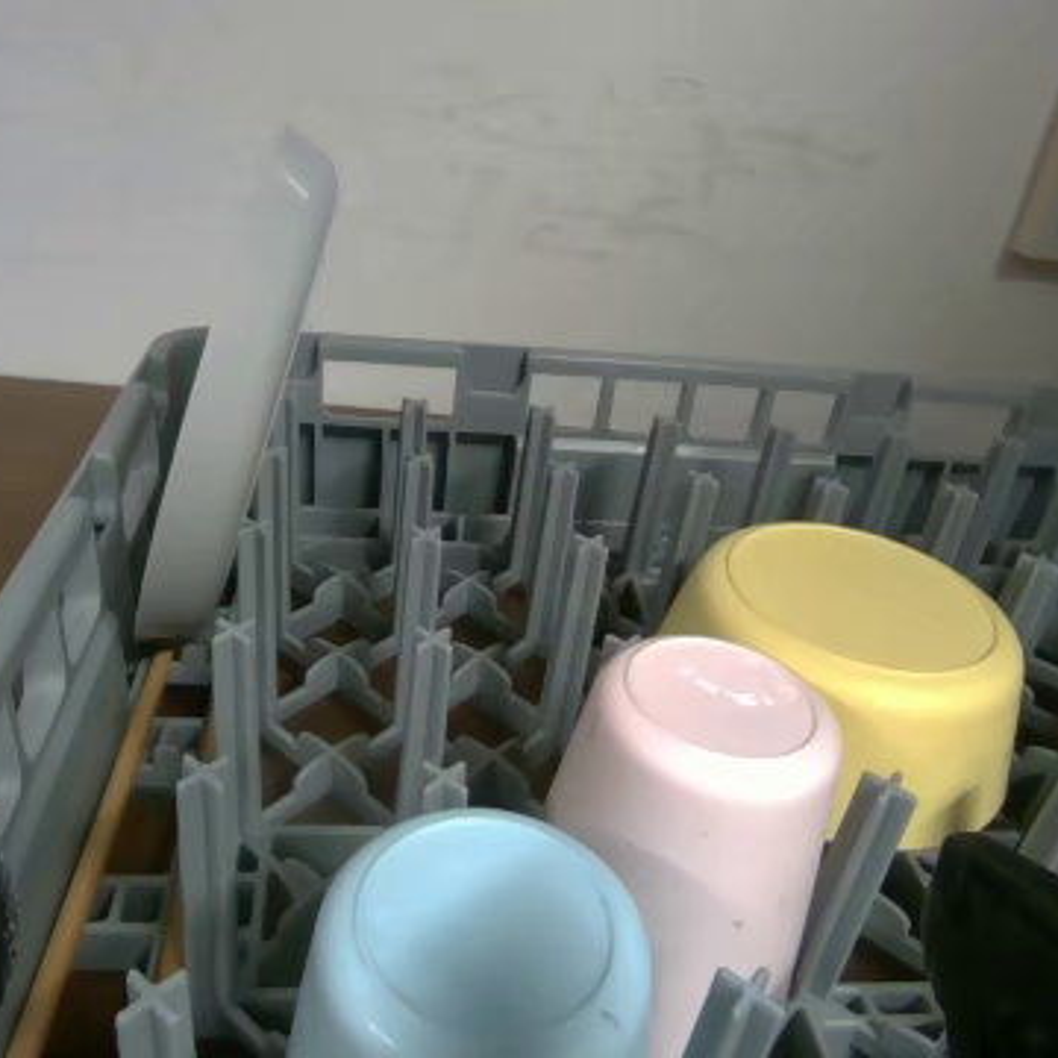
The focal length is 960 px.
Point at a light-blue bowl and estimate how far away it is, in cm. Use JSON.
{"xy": [474, 927], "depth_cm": 16.1}
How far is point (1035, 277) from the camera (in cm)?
60.0
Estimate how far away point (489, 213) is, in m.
0.576
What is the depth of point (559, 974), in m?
0.155
